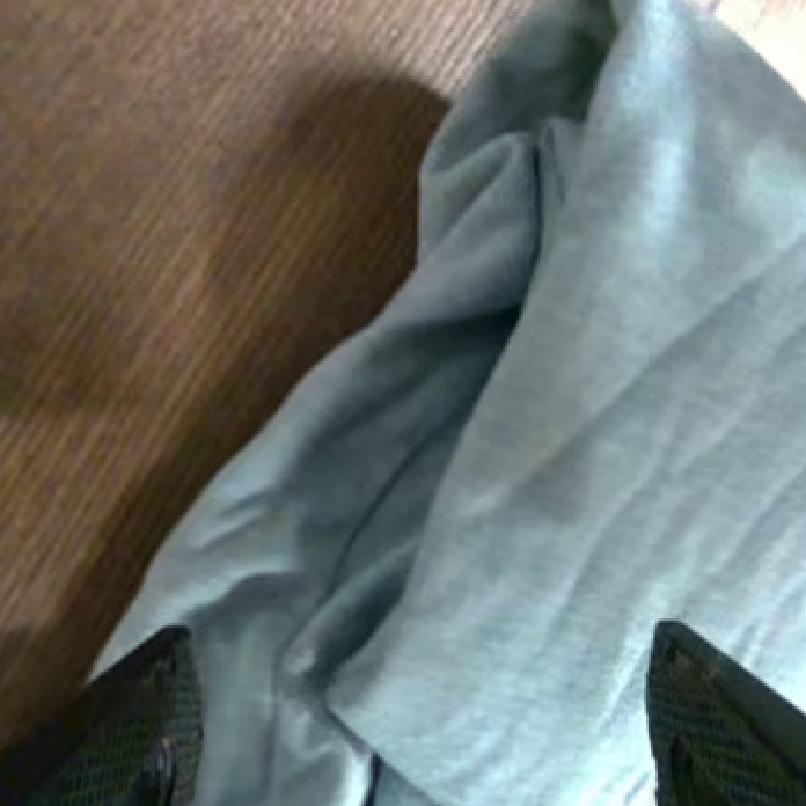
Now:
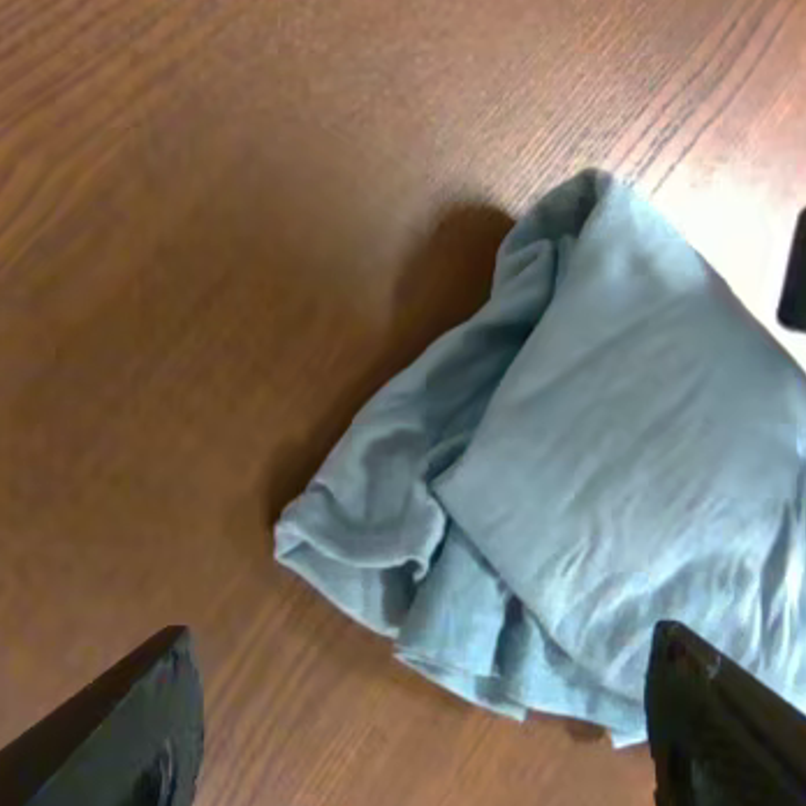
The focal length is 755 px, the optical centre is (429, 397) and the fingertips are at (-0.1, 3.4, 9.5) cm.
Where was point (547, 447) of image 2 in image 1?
[566, 593]
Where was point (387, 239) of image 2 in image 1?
[184, 167]
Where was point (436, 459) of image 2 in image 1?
[334, 631]
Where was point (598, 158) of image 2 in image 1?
out of view
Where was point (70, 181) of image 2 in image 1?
out of view
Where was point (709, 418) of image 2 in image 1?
out of view
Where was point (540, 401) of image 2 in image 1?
[543, 490]
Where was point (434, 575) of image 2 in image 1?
out of view
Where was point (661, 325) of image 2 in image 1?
[782, 291]
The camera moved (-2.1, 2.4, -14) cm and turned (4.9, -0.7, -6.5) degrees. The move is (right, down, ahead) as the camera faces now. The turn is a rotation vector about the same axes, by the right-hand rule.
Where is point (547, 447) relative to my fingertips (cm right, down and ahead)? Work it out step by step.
Same point in image 1: (566, 593)
Lens distortion: small
Without the rotation = (566, 593) rotated by (-4.9, 0.7, 6.5) degrees = (552, 679)
Parallax in y = 679 − 447 = 232 px
Pixels from centre = 679 − 397 = 282 px
Depth = (focal length × move down − pixels from centre × move ahead) ÷ parallax = (755 × 2.4 − 282 × (-14)) ÷ 232 = (1812 − (-3948)) ÷ 232 = 5760 ÷ 232 = 24.8 cm
Right of the camera = (x − centre x) × depth ÷ focal length = (547 − 429) × 24.8 ÷ 755 = 3.9 cm
Down from the camera = (y − centre y) × depth ÷ focal length = (447 − 397) × 24.8 ÷ 755 = 1.6 cm
Offset = (right, down, depth) − fingertips = (3.9, 1.6, 24.8) − (-0.1, 3.4, 9.5) = (4.0, -1.8, 15.3) cm
If I closed now, would that point be between the fingertips? no
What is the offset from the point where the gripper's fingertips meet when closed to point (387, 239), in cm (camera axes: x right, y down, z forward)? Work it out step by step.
Same point in image 1: (184, 167)
Lens distortion: small
Without the rotation = (184, 167) rotated by (-4.9, 0.7, 6.5) degrees = (223, 212)
Parallax in x = 223 − 387 = -164 px
Pixels from centre = 223 − 429 = -206 px
Depth = (focal length × move right − pixels from centre × move ahead) ÷ parallax = (755 × (-2.1) − (-206) × (-14)) ÷ (-164) = (-1585.5 − 2884) ÷ (-164) = -4469.5 ÷ (-164) = 27.3 cm
Right of the camera = (x − centre x) × depth ÷ focal length = (387 − 429) × 27.3 ÷ 755 = -1.5 cm
Down from the camera = (y − centre y) × depth ÷ focal length = (239 − 397) × 27.3 ÷ 755 = -5.7 cm
Offset = (right, down, depth) − fingertips = (-1.5, -5.7, 27.3) − (-0.1, 3.4, 9.5) = (-1.4, -9.1, 17.8) cm
If I closed now, would that point be between the fingertips? no
